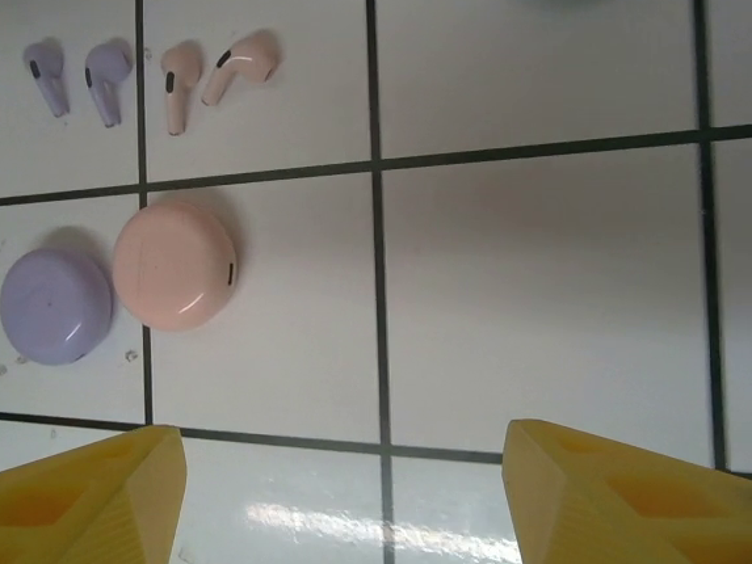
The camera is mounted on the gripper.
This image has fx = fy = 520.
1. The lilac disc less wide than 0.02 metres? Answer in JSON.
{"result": false}
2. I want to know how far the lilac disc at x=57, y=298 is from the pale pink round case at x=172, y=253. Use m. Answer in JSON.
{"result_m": 0.058}
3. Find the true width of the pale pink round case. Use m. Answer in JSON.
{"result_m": 0.047}
